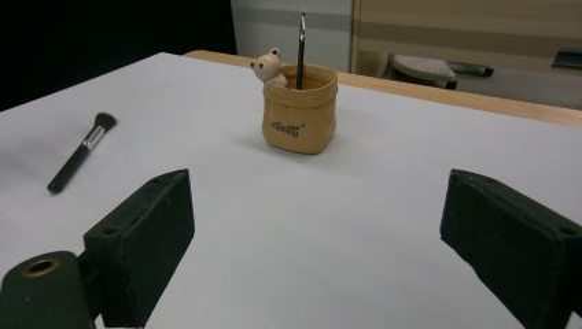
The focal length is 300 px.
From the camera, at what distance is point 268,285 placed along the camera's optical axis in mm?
210

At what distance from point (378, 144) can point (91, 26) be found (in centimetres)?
139.0

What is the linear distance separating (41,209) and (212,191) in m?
0.17

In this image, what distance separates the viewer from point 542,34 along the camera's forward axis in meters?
1.09

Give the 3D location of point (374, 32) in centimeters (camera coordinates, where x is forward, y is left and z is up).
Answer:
(140.4, -39.9, 63.1)

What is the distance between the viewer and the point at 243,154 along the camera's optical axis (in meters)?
0.34

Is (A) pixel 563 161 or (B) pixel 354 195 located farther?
(A) pixel 563 161

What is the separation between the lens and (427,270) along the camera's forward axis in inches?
8.30

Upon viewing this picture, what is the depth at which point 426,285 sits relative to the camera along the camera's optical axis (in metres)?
0.20

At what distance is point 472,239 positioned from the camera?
85 millimetres

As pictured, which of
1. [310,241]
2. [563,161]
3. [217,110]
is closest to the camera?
[310,241]

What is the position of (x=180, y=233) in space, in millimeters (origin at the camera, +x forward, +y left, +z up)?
(87, 32, -20)

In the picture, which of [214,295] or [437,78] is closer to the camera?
[214,295]

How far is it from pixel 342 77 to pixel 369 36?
1040 mm

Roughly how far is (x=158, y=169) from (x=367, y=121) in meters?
0.26

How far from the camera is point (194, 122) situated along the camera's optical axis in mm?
403

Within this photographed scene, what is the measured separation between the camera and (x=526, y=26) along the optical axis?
1.10m
